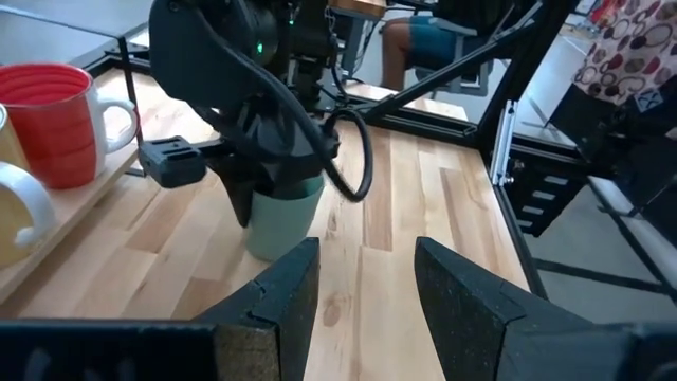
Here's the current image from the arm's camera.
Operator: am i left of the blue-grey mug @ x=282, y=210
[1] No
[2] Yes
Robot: 1
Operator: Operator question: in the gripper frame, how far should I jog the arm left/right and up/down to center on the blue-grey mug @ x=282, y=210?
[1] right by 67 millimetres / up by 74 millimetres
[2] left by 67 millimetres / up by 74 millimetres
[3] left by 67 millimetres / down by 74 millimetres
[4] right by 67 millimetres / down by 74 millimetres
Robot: 3
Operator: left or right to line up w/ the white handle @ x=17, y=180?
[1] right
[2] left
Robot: 2
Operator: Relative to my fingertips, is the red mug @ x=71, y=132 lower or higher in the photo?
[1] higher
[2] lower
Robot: 1
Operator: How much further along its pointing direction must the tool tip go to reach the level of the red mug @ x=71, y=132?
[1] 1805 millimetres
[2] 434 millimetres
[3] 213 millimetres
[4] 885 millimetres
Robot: 3
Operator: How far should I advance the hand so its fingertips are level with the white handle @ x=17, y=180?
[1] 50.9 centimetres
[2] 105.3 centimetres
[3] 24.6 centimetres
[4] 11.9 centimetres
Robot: 4
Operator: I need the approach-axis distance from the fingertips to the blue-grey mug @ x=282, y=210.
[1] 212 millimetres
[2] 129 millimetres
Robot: 1
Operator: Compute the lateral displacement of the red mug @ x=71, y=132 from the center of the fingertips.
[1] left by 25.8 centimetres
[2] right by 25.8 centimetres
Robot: 1
